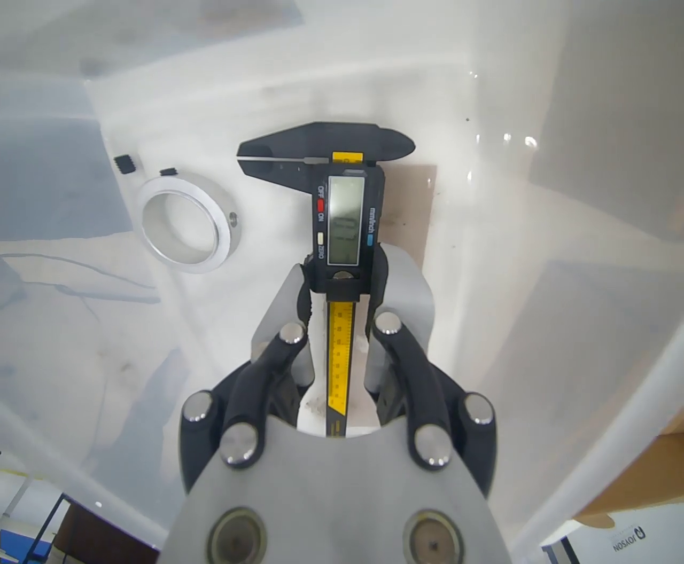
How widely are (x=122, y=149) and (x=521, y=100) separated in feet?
0.591

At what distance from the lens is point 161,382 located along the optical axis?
0.646ft

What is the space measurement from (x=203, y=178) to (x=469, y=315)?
0.551ft

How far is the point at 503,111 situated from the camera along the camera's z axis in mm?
105

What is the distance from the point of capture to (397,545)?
4.3 cm

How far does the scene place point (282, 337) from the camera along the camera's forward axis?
3.32 inches

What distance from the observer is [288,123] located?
108mm

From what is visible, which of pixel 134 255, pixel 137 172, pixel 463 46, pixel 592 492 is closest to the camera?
pixel 592 492

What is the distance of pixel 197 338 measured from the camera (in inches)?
6.81

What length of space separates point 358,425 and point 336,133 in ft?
0.740

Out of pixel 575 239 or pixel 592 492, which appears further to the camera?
pixel 575 239

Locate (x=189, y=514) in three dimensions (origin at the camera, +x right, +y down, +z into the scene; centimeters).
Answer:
(-3.0, 4.8, 4.7)

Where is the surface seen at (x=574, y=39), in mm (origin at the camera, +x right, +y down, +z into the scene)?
(94, -94, 90)

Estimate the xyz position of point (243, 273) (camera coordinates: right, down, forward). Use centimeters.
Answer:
(-5.6, 0.0, 14.7)

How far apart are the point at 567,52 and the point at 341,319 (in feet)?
0.496

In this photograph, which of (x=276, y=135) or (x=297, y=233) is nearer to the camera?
(x=276, y=135)

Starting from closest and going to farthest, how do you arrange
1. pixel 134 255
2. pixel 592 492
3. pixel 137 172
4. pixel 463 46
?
pixel 592 492, pixel 463 46, pixel 137 172, pixel 134 255

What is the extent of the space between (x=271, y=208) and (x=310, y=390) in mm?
143

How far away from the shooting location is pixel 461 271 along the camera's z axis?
144 millimetres

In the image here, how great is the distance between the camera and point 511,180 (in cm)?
11.9

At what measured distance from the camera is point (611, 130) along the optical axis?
0.348ft

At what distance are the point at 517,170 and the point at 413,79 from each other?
64 mm

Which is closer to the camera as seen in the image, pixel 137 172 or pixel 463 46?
pixel 463 46
